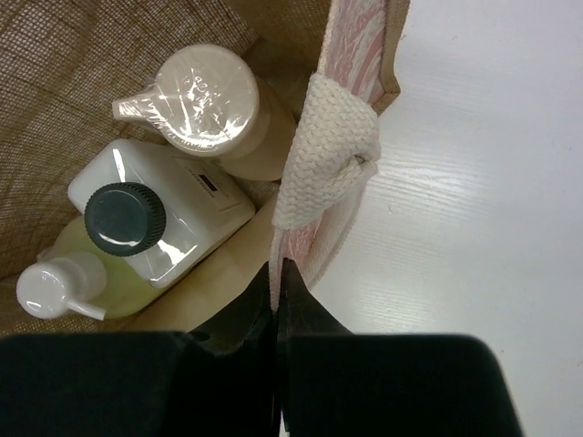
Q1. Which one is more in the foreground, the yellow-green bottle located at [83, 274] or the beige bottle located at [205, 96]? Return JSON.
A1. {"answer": "beige bottle"}

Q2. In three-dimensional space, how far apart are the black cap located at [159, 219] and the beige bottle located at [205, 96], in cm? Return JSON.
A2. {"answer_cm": 6.0}

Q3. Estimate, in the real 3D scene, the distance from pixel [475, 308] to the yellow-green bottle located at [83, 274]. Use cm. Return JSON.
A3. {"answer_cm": 32.6}

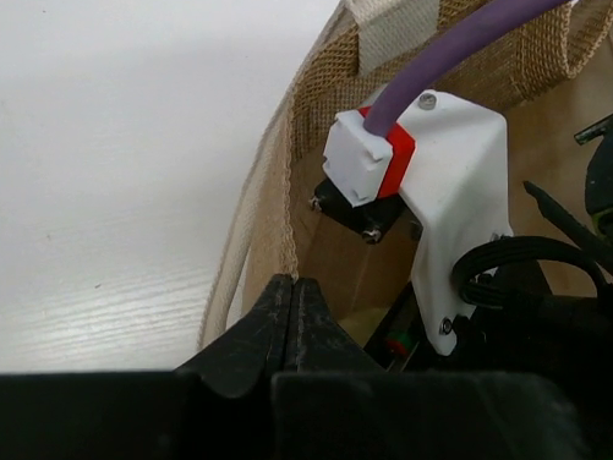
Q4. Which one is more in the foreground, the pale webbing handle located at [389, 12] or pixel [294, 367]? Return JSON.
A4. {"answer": "pixel [294, 367]"}

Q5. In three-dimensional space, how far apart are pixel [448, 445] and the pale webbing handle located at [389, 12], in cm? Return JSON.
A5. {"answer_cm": 15.0}

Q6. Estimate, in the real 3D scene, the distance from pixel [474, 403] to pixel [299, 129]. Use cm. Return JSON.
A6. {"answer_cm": 14.6}

